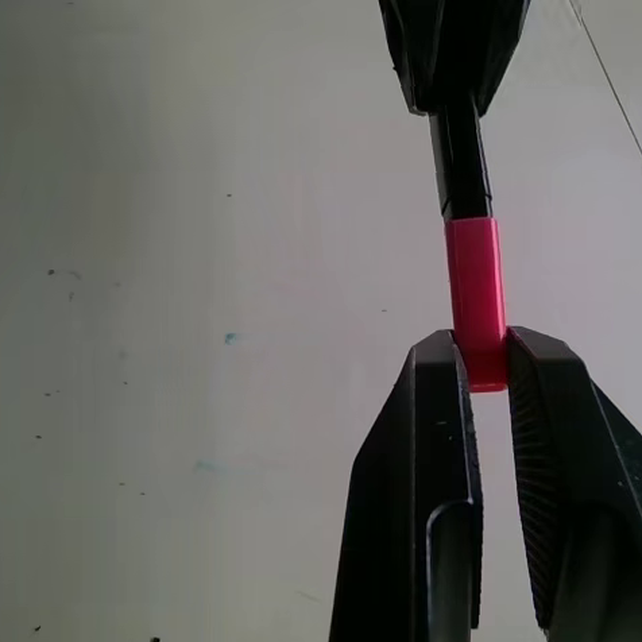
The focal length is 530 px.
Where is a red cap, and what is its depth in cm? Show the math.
Position in the image: (475, 298)
Opposite edges: (470, 219), (485, 391)
Size in the image = √((485 - 470)² + (391 - 219)²) = 173 px
Actual size ≈ 3.3 cm
Depth = focal length × actual size / size in the image = 530 × 3.3 / 173 = 10.1 cm
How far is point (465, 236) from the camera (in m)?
0.101
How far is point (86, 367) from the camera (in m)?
0.180
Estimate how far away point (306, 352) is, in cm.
20.1
